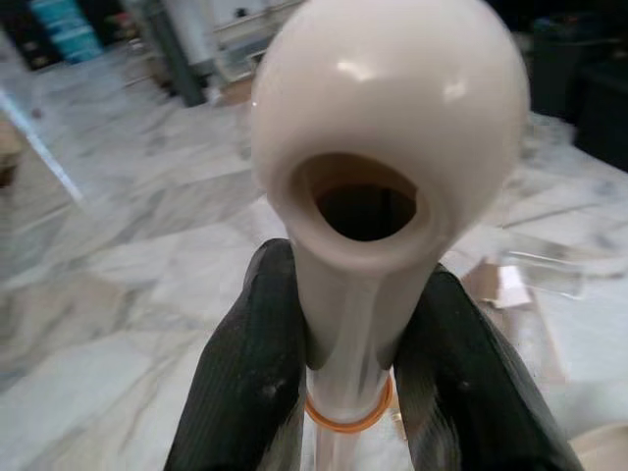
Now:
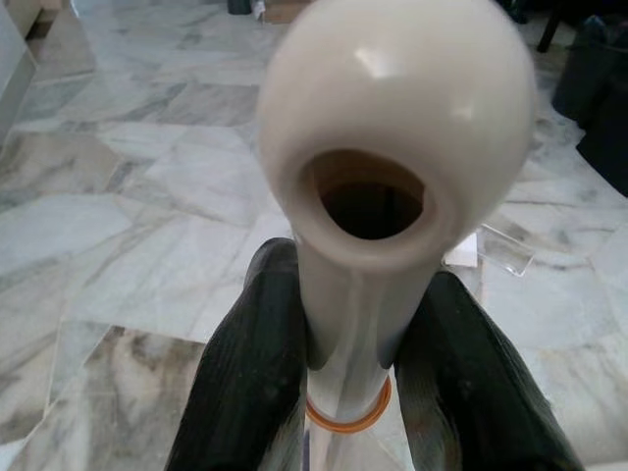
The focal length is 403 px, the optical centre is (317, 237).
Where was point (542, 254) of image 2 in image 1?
[591, 267]
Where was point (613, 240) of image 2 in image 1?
out of view
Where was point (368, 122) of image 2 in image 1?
moved
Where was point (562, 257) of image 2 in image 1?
[613, 263]
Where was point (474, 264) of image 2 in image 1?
[527, 300]
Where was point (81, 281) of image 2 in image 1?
[115, 445]
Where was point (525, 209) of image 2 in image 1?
[551, 222]
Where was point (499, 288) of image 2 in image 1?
[563, 318]
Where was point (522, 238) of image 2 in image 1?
[563, 255]
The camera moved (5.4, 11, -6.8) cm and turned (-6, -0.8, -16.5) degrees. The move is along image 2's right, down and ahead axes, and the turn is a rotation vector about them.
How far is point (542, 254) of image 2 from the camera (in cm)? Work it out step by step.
Match in image 1: (591, 267)
Lens distortion: small
With the camera's turn undone = (591, 267) rotated by (6, 0.8, 16.5) degrees = (582, 303)
Parallax in y = 303 - 254 = 49 px
Pixels from centre = 303 - 237 = 66 px
Depth = (focal length · move down - pixels from centre · move ahead) / parallax = (403 · 11 - 66 · (-6.8)) / 49 = (4433 - (-448.8)) / 49 = 4881.8 / 49 = 99.6 cm
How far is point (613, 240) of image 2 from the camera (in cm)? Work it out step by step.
Match in image 1: out of view, so can't triangulate
Depth ≈ 103.8 cm
